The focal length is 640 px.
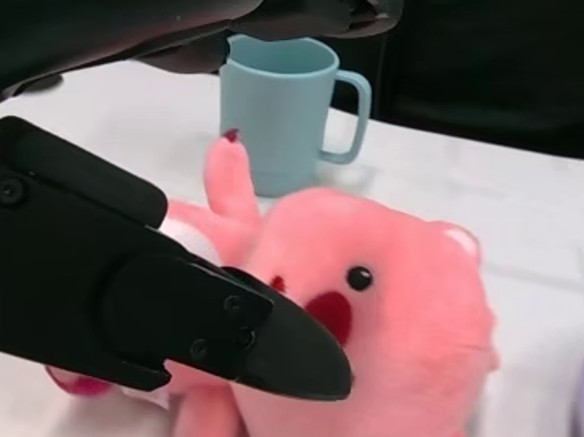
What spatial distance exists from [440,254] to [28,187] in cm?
18.6

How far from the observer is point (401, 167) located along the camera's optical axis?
1.652 ft

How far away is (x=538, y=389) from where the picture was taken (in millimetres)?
343

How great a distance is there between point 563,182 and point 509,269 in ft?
0.459

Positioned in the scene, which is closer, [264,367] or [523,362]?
[264,367]

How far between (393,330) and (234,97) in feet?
0.706

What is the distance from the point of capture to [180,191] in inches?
16.44

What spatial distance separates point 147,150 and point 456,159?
250mm

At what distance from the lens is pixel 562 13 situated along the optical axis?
0.762 meters

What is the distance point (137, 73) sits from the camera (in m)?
0.548

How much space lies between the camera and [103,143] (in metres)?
0.452

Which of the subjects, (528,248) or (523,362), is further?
(528,248)

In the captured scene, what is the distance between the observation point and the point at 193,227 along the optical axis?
252 millimetres

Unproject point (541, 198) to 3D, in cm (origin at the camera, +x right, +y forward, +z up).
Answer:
(19.3, 49.6, 1.6)

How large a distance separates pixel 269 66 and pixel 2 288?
1.128 ft

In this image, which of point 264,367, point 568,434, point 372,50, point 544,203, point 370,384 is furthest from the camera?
point 372,50

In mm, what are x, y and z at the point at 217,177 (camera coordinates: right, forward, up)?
(-33, 281, 18)

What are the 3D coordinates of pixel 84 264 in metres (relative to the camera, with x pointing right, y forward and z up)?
(-0.031, 0.095, -0.007)

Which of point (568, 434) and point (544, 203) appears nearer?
point (568, 434)

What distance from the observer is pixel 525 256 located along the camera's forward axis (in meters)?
0.434

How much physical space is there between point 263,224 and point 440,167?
0.972ft

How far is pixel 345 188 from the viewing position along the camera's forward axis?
46.8 centimetres

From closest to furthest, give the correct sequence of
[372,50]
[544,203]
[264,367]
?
[264,367] < [544,203] < [372,50]
